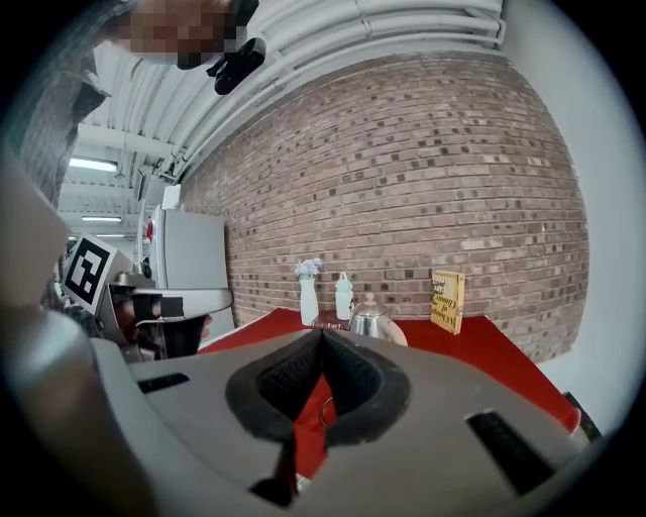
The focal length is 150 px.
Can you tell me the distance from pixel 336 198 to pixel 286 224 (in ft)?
1.181

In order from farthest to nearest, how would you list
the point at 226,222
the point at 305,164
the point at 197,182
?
1. the point at 197,182
2. the point at 226,222
3. the point at 305,164

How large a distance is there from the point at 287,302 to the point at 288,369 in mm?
963

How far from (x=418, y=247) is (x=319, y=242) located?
0.507 metres

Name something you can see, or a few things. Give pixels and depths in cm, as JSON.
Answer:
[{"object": "kettle", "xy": [370, 320], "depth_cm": 37.6}]

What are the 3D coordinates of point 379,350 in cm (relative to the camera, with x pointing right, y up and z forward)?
(3.1, -5.2, 7.4)

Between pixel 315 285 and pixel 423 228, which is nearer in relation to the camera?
pixel 423 228

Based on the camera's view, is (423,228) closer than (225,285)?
Yes

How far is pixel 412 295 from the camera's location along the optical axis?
652 millimetres

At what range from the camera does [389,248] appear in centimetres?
69.1

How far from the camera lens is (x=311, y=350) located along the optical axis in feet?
0.300

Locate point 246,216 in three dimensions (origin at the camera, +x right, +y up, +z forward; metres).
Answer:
(-0.598, 0.320, 1.108)

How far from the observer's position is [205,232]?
3.283ft

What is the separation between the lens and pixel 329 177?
79.8 cm

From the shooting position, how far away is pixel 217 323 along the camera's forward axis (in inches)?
40.48

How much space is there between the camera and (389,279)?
2.289 feet

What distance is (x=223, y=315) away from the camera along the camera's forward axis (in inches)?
43.09

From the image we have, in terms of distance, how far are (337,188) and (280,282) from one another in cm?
68.4
